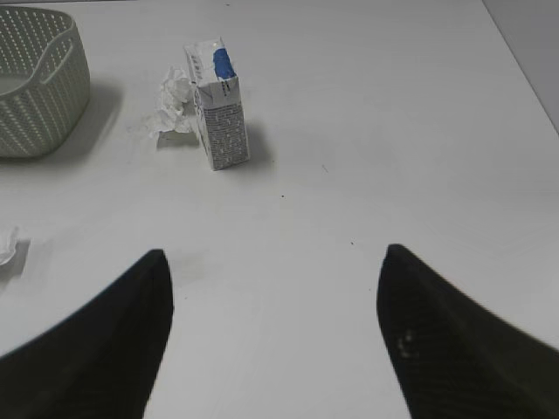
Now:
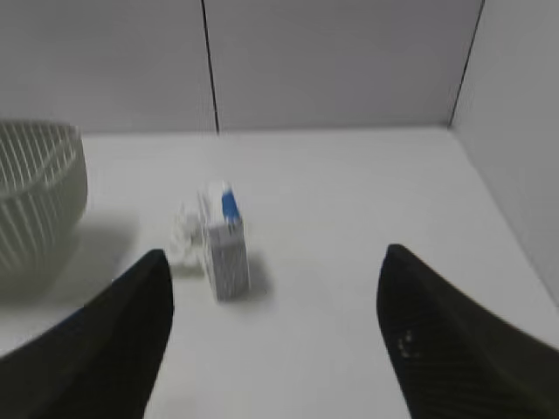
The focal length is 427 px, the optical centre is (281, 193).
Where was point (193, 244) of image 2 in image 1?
[185, 112]
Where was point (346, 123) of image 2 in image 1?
out of view
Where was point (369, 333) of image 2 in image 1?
[373, 200]
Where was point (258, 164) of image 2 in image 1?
[254, 25]
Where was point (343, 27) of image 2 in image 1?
out of view
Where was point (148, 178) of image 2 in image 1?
[131, 41]
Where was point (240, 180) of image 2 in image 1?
[235, 43]
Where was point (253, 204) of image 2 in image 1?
[250, 70]
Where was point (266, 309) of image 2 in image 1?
[267, 178]
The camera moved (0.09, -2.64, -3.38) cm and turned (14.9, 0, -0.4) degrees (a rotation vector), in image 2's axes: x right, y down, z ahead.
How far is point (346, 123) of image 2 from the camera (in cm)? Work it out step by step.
Same point in image 1: out of view, so can't triangulate
Depth by eye ~ 72.5 cm
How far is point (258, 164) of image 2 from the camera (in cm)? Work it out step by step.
Same point in image 1: (254, 25)
Lens distortion: small
Corrected for the turn = (254, 25) rotated by (-14.9, 0, 0.4) degrees = (256, 144)
Parallax in y = 144 - 164 = -20 px
Pixels from centre = 144 - 193 = -49 px
Depth = (focal length * move down - pixels from centre * move ahead) / parallax = (427 * (-2.64) - (-49) * (-3.38)) / (-20) = (-1127.28 - 165.62) / (-20) = -1292.9 / (-20) = 64.6 cm
